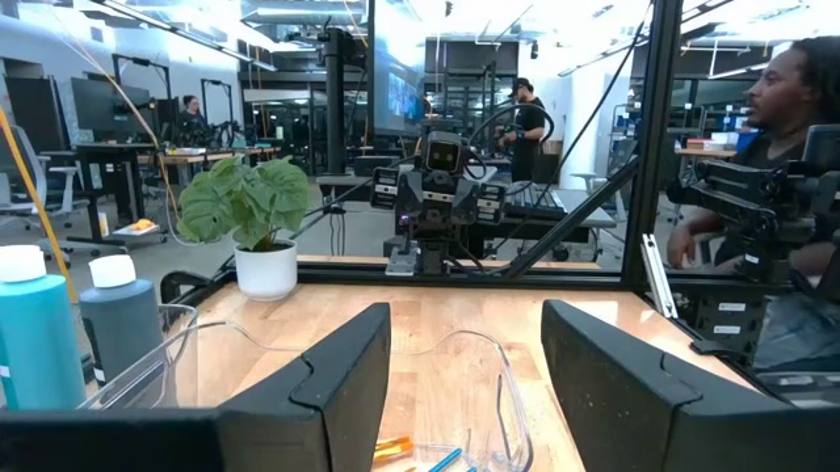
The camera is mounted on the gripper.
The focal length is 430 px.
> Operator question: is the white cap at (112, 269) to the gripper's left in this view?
yes
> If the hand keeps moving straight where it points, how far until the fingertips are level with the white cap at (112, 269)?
around 19.9 centimeters
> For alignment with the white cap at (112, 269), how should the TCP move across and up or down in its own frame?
25.0 centimeters left and 7.6 centimeters down
